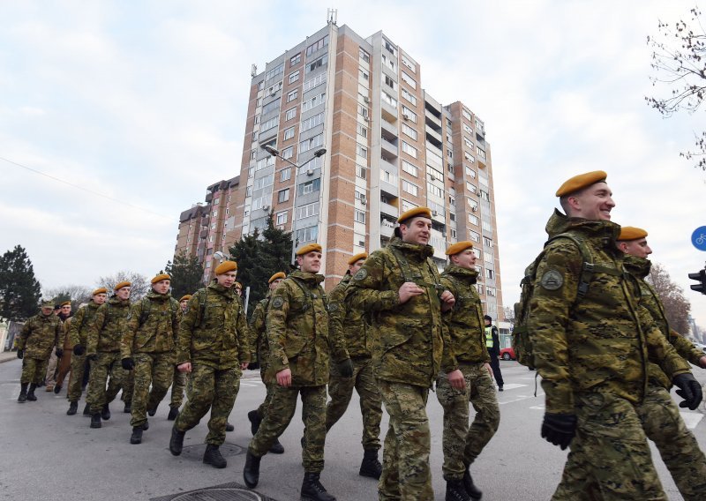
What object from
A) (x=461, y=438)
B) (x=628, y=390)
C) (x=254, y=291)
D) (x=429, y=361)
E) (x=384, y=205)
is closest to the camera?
(x=628, y=390)

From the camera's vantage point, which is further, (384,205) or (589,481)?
(384,205)

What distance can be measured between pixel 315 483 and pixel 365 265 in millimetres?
1911

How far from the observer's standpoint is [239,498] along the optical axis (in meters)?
3.49

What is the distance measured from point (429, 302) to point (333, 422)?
2.39 meters

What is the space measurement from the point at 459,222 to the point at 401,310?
5017 cm

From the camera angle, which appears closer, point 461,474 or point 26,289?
point 461,474

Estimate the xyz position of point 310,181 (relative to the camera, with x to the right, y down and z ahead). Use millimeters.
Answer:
(-3833, -6204, 37906)

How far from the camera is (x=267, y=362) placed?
4660 millimetres

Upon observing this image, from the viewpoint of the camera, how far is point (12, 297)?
42344mm

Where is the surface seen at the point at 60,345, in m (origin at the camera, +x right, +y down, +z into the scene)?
(-7.09, 2.30, 10.27)

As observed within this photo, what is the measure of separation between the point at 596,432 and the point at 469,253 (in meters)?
2.57

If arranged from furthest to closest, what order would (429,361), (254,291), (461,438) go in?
(254,291) > (461,438) > (429,361)

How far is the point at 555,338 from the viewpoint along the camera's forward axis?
216 cm

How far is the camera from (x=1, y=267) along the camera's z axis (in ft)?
141

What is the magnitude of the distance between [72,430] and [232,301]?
3.08 m

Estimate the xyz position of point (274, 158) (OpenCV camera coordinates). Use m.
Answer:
(-7.67, -9.06, 41.59)

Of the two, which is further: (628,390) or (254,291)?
(254,291)

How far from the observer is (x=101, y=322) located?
7262 mm

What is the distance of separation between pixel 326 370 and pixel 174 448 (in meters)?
2.15

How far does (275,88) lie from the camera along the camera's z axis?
4522cm

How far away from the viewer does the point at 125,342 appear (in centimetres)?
603

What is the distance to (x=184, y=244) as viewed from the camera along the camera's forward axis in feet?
247
